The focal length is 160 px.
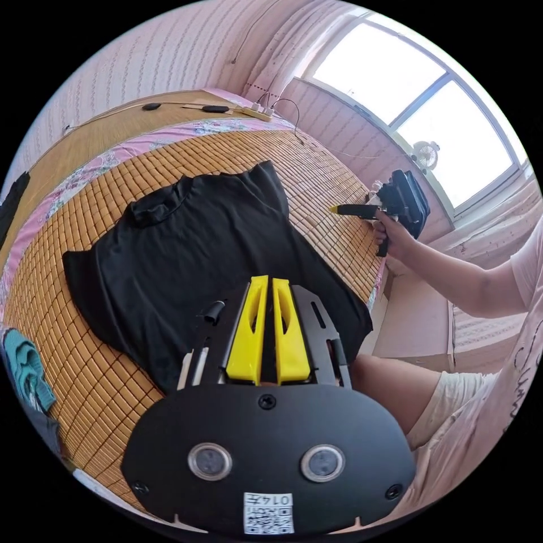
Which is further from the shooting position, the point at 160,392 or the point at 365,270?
the point at 365,270

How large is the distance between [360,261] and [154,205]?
2.244 ft

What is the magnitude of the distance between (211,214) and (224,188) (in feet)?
0.348

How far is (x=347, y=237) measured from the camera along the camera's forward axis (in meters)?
0.564

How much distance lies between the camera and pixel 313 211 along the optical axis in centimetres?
53.5

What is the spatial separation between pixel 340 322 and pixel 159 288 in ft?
1.514

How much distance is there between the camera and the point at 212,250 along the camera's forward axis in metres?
0.346

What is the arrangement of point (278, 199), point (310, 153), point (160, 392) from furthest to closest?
point (310, 153) → point (278, 199) → point (160, 392)

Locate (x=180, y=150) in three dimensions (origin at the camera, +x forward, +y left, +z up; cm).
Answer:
(40.8, 34.0, 45.9)

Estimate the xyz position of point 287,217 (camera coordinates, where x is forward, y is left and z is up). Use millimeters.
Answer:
(462, -42, 179)

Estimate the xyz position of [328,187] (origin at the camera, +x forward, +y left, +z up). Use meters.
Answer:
(0.660, -0.262, 0.421)

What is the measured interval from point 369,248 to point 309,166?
0.492 metres

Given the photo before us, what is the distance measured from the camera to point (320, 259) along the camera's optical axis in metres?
0.453

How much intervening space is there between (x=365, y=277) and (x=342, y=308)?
0.606ft

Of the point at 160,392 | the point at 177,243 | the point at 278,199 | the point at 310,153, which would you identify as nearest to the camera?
the point at 160,392

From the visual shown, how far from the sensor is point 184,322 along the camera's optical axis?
0.282 meters

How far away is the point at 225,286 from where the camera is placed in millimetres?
337

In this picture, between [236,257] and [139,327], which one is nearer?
[139,327]

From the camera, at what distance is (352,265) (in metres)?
0.517

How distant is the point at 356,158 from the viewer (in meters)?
1.204

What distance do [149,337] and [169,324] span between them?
4.9 cm

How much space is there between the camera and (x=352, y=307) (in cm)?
45.1

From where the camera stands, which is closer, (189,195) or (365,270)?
(189,195)
